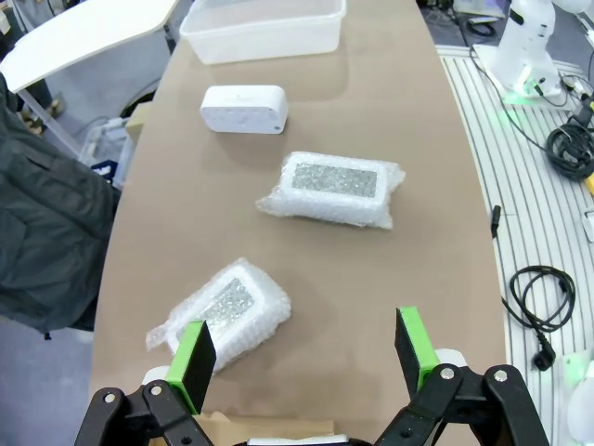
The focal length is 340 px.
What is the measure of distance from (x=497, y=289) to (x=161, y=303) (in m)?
0.47

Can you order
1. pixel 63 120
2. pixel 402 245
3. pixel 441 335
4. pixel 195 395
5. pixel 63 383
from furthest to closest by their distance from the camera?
1. pixel 63 120
2. pixel 63 383
3. pixel 402 245
4. pixel 441 335
5. pixel 195 395

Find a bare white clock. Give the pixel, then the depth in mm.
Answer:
(243, 109), 495 mm

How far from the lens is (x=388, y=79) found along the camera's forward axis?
574 millimetres

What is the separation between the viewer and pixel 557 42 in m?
1.66

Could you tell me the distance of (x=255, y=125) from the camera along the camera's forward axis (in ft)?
1.74

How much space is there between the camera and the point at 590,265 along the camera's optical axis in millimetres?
511

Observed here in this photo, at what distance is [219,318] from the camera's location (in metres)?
0.37

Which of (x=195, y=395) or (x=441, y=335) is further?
(x=441, y=335)

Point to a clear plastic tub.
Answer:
[264,28]

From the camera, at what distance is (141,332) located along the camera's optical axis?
436 millimetres

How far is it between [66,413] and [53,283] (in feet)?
4.38

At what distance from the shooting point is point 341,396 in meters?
0.38

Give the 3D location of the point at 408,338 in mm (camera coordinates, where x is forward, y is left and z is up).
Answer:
(114, -39, -40)

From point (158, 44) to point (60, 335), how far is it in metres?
2.21

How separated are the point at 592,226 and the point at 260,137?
69.0cm

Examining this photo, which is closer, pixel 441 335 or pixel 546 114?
pixel 441 335

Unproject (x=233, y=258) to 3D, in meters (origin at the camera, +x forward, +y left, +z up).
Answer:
(0.466, 0.093, -0.043)

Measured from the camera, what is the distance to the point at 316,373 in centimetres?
39.2
